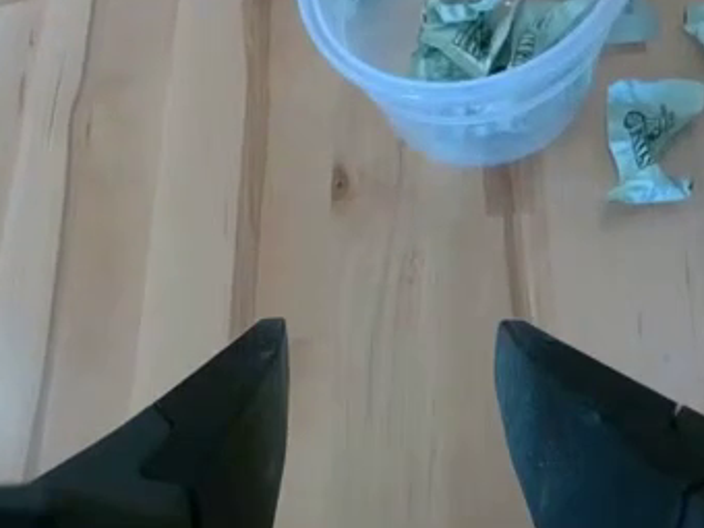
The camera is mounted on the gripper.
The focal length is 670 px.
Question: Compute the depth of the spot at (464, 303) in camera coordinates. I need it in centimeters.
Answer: Somewhere near 25.8 centimeters.

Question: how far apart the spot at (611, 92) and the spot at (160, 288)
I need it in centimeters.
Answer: About 20.5 centimeters, straight-line.

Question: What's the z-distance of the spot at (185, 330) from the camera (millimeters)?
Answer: Roughly 288 millimeters.

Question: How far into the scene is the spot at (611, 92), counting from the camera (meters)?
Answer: That's 0.259 meters.

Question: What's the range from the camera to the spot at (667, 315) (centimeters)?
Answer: 23.7 centimeters.

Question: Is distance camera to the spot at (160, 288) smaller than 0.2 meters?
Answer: No.

